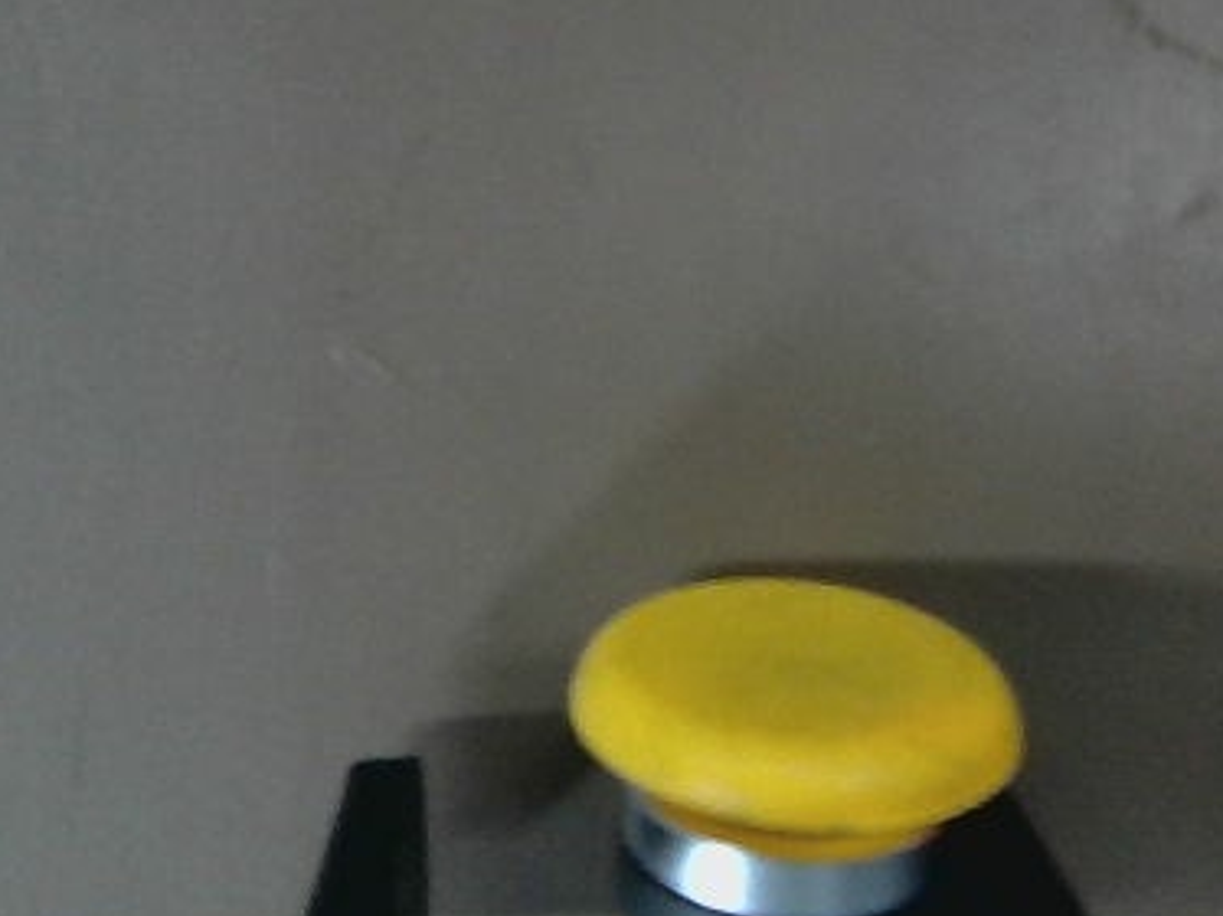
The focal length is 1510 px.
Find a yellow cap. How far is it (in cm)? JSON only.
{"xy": [802, 721], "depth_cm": 12.5}
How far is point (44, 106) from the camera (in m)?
0.148
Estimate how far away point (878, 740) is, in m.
0.123
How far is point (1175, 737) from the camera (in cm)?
15.7
